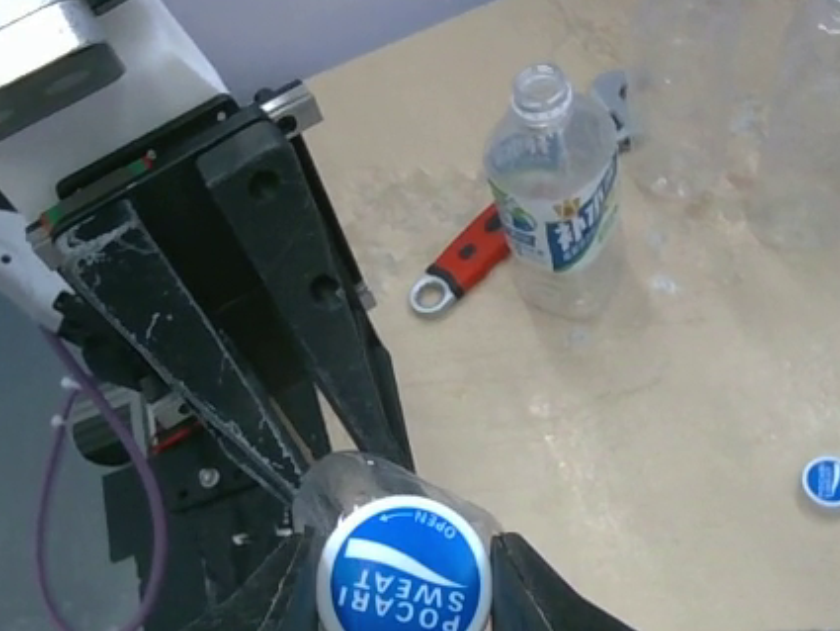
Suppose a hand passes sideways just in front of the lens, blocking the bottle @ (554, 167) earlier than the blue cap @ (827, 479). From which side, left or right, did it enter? Left.
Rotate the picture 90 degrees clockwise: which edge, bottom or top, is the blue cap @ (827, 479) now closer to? Bottom.
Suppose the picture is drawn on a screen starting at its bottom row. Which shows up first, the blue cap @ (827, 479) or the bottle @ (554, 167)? The blue cap.
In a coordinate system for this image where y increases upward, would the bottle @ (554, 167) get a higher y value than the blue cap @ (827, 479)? Yes.
